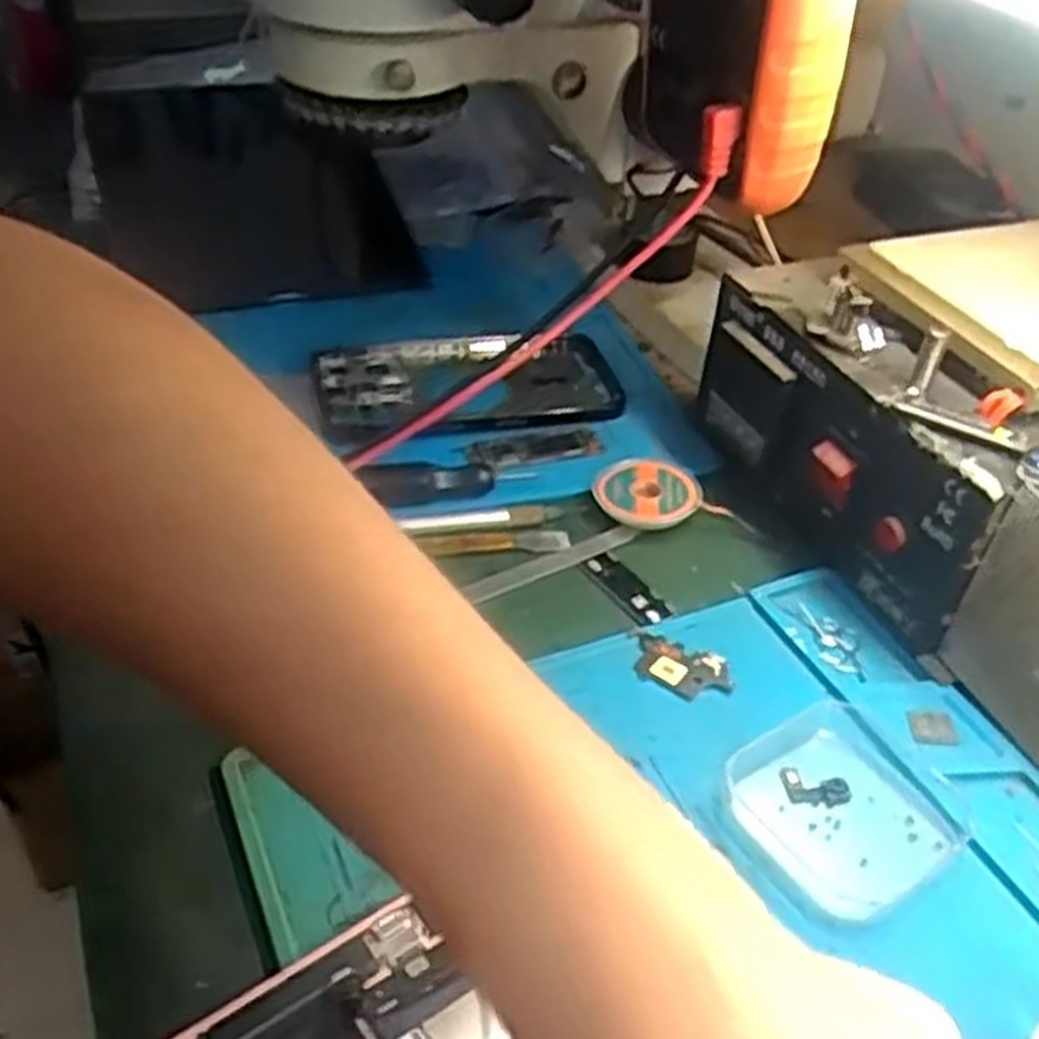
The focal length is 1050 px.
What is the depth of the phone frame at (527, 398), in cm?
51.8
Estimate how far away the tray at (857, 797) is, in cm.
33.5
